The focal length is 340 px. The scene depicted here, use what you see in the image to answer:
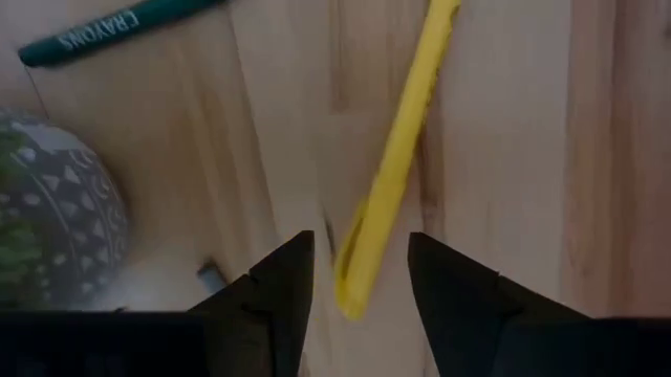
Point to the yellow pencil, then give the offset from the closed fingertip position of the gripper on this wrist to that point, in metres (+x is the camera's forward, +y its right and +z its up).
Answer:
[393,169], offset (0.013, 0.010, 0.027)

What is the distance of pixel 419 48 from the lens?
11.4cm

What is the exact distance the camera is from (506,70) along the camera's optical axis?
11.6cm

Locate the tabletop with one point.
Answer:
(503, 126)

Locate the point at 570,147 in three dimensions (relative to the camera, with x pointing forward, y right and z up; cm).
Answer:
(12.1, 8.4, 1.6)

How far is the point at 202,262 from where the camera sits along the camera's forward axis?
0.493ft

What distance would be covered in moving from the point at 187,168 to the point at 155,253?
0.045m

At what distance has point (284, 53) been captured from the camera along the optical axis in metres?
0.121

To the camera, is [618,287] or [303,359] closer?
[618,287]

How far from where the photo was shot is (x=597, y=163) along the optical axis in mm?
122

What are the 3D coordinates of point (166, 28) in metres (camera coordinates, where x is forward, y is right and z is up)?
(0.122, -0.062, 0.059)

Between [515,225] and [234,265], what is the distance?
117 mm

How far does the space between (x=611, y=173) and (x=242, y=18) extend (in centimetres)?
14.4

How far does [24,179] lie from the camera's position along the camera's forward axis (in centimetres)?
9.4

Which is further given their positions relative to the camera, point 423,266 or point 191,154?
point 191,154

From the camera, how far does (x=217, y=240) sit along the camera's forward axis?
14.6cm

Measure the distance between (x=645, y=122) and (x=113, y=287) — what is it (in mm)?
227

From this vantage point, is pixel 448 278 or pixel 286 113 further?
pixel 286 113

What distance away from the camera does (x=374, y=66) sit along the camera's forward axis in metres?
0.119
